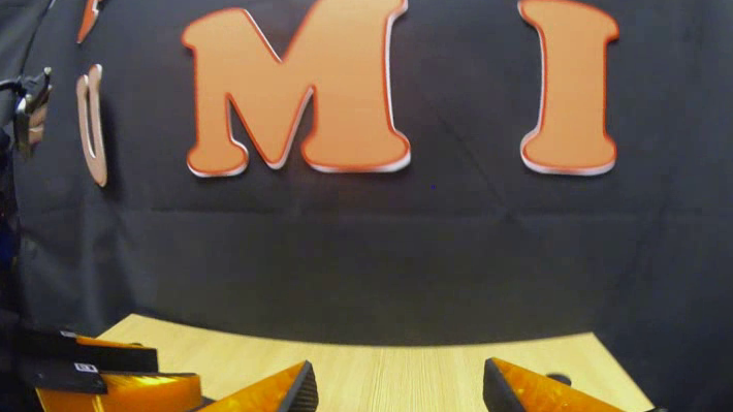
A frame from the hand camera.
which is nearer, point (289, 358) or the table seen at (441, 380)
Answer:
table seen at (441, 380)
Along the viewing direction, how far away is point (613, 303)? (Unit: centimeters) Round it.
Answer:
45
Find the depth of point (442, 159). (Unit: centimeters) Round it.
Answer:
44
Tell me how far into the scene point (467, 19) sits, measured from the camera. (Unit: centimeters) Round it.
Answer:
38
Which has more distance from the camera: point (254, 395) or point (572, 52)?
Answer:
point (572, 52)
